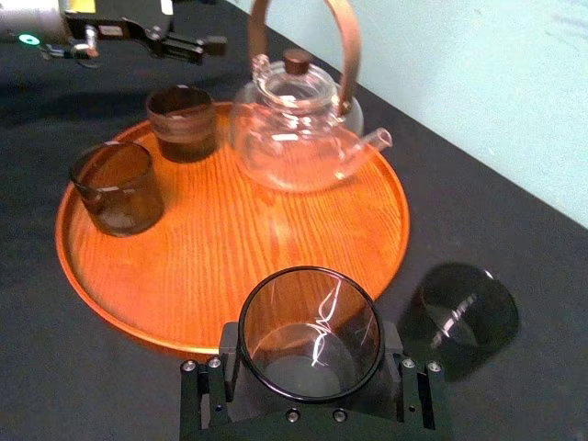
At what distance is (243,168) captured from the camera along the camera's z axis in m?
0.376

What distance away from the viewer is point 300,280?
19.3 centimetres

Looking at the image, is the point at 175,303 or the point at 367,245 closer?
the point at 175,303

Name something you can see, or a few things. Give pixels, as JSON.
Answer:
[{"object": "glass", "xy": [310, 333]}]

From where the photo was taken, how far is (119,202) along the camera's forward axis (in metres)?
0.298

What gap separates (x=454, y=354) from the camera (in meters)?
0.235

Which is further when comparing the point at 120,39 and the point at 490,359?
the point at 120,39

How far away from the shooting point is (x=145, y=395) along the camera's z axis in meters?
0.240

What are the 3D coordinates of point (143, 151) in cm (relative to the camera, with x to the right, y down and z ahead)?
(-13.6, -6.7, 32.3)

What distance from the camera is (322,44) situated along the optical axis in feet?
1.987

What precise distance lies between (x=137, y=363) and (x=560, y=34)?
0.458 m

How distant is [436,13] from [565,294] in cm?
33.4

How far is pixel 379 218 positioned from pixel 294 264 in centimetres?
10.2

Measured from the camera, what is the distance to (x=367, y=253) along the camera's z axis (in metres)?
0.328

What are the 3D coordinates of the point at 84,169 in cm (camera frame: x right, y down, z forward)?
(-18.8, -5.0, 31.8)

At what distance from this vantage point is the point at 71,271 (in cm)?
28.8

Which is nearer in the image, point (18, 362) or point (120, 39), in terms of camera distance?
point (18, 362)

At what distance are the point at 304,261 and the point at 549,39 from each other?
0.314 meters
